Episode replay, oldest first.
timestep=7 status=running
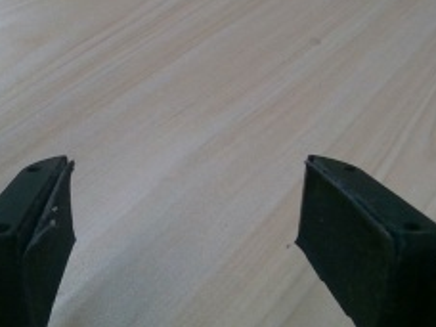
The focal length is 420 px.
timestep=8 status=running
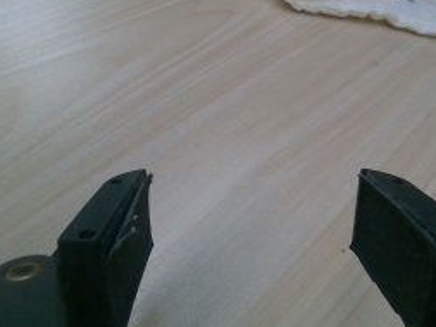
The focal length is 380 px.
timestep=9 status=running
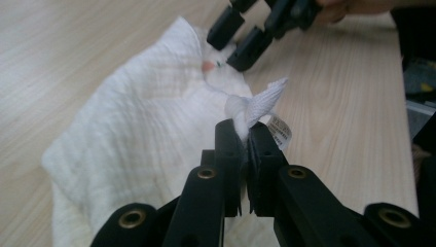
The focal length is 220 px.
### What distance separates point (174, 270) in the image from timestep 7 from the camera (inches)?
5.8 inches

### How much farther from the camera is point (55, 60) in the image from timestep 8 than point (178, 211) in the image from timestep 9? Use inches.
5.6 inches

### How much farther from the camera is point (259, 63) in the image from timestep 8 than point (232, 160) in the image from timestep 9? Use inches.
5.5 inches

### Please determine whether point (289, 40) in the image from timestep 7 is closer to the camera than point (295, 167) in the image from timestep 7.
no

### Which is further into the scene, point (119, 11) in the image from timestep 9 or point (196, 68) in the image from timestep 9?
point (119, 11) in the image from timestep 9

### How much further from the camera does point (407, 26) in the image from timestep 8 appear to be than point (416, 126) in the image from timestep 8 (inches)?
2.0 inches

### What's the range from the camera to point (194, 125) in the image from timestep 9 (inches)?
6.8 inches

